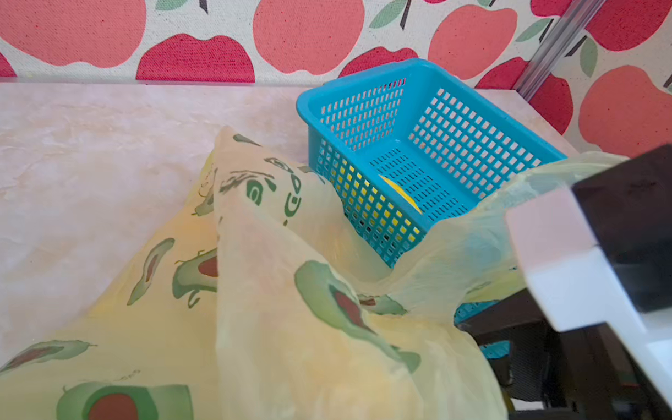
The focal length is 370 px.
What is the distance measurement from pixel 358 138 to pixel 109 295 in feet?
1.15

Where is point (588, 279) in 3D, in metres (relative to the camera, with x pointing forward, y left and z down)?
(0.104, -0.063, 0.017)

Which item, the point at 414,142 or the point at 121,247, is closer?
the point at 121,247

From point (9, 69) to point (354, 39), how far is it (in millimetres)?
511

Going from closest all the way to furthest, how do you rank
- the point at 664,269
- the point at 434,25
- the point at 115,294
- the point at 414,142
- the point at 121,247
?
1. the point at 664,269
2. the point at 115,294
3. the point at 121,247
4. the point at 414,142
5. the point at 434,25

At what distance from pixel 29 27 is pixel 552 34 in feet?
2.99

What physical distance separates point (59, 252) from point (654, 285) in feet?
1.27

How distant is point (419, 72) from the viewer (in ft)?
1.77

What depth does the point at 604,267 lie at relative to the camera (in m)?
0.10

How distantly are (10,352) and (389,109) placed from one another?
0.49 m

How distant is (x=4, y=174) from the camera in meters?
0.33

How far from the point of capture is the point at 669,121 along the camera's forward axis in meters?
0.71

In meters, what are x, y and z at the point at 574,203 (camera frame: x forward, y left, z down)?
(0.117, -0.066, -0.001)

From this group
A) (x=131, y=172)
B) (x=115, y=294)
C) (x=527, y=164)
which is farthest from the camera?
(x=527, y=164)

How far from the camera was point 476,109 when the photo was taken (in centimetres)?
52.2

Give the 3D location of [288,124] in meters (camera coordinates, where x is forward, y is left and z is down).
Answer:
(0.539, 0.073, -0.115)

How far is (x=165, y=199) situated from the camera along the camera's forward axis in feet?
1.25

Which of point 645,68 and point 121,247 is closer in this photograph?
point 121,247

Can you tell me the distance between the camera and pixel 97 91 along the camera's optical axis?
455 millimetres

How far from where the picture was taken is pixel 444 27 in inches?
28.00

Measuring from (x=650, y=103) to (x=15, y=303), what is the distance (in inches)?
37.16

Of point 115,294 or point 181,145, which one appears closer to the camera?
point 115,294

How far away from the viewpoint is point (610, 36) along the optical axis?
2.532ft
